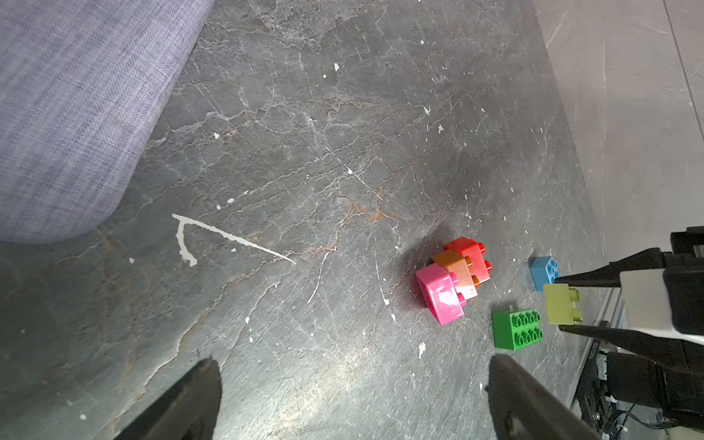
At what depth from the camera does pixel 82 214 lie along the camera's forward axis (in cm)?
10.5

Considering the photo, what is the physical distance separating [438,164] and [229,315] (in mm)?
223

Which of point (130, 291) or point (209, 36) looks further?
point (209, 36)

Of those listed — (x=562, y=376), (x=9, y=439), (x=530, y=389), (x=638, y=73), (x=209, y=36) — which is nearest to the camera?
(x=530, y=389)

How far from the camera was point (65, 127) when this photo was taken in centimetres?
10.0

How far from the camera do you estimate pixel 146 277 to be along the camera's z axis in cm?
13.8

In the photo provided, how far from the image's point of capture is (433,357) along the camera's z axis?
0.825 ft

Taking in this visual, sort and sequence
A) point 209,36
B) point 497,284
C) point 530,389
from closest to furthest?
point 530,389, point 209,36, point 497,284

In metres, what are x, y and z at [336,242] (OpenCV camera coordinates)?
(-0.010, 0.013, 0.207)

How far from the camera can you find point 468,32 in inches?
15.38

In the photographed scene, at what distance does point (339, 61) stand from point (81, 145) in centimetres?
18.0

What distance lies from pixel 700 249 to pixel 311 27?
0.319 metres

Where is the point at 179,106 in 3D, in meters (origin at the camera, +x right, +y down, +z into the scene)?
(-0.089, -0.055, 0.156)

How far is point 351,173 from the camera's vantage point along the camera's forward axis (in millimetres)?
224

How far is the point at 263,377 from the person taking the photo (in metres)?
0.165

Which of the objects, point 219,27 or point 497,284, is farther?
point 497,284

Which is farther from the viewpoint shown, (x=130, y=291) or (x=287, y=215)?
(x=287, y=215)

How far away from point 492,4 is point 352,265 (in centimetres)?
48.4

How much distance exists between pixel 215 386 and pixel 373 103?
217mm

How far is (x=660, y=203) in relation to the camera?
617 millimetres

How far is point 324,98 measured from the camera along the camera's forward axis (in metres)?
0.218

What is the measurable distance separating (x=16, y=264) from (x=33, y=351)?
30 mm

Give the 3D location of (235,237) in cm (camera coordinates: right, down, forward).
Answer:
(-6.3, 0.8, 16.5)
